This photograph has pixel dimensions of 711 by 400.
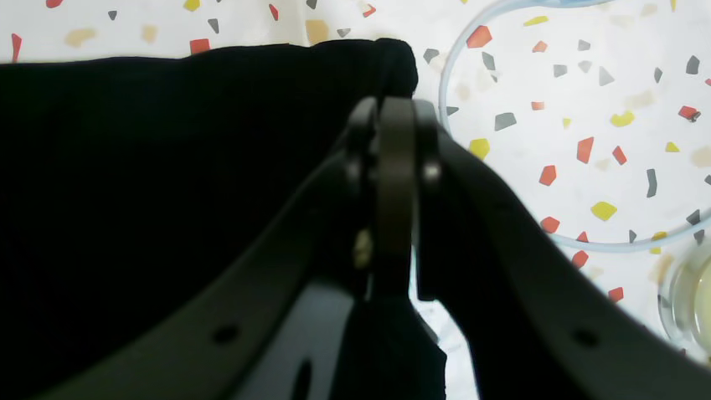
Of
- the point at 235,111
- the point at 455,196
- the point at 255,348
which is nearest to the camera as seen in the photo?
the point at 255,348

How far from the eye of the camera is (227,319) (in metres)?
0.063

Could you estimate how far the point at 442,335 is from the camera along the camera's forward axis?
227 millimetres

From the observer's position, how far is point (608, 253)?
0.740 ft

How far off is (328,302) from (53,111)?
20.6 centimetres

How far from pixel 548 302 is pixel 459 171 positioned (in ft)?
0.118

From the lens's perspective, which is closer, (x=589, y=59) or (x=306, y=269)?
(x=306, y=269)

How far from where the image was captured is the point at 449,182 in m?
0.091

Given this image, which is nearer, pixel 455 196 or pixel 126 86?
pixel 455 196

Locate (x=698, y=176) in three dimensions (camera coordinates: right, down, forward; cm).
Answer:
(18.2, -1.2, 22.4)

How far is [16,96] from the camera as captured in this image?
0.749 feet

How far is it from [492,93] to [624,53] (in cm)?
7.5

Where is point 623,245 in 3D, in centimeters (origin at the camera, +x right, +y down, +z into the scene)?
(13.9, 2.4, 22.5)

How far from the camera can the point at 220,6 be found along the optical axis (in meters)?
0.230

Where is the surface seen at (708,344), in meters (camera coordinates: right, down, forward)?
(0.172, 0.070, 0.209)

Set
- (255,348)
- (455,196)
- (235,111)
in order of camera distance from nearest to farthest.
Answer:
(255,348) < (455,196) < (235,111)

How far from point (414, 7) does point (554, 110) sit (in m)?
0.090

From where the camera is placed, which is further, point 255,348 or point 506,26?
point 506,26

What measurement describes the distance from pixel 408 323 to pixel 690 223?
0.518 feet

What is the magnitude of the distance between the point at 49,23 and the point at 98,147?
72mm

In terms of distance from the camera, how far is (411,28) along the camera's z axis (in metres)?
0.228

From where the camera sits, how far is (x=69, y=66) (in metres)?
0.230

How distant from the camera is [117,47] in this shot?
231mm
